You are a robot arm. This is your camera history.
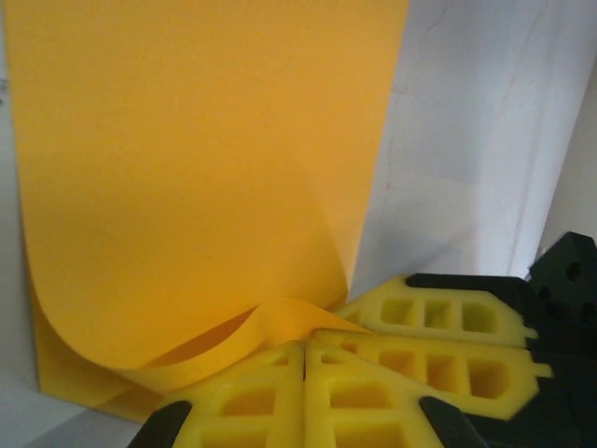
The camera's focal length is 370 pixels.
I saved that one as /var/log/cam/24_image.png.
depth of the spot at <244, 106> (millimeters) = 80
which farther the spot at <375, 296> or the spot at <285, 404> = spot at <375, 296>
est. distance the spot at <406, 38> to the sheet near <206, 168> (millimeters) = 86
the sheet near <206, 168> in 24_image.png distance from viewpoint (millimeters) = 77
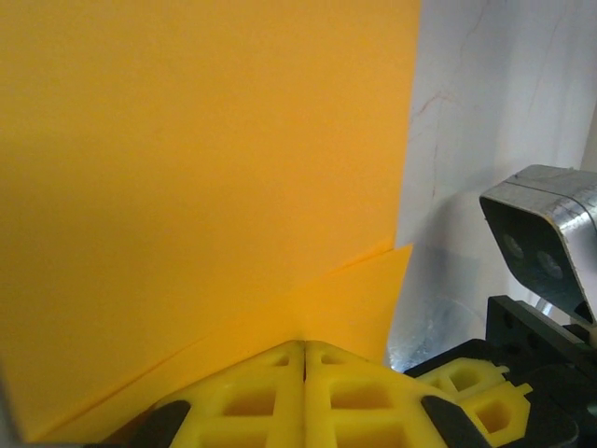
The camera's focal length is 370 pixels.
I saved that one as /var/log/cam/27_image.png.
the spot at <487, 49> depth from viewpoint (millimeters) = 144
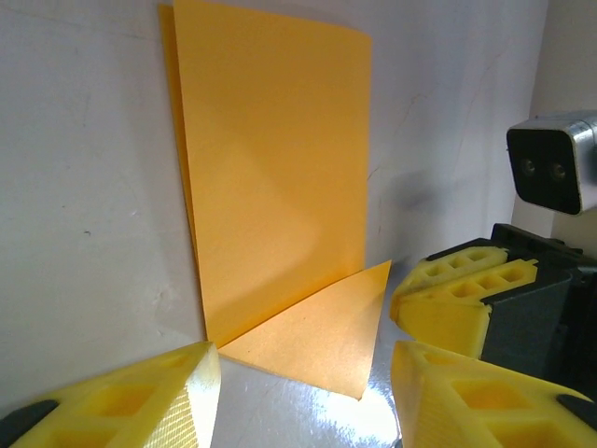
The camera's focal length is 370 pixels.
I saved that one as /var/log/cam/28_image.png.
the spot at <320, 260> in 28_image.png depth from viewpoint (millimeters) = 161
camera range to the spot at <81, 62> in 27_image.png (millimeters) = 46
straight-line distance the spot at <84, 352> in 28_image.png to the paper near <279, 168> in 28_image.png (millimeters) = 79
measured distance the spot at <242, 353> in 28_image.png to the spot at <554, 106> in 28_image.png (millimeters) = 627
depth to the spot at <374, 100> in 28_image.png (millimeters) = 172
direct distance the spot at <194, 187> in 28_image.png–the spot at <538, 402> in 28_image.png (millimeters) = 91
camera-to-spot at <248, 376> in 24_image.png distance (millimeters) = 72
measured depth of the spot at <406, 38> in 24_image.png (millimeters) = 120
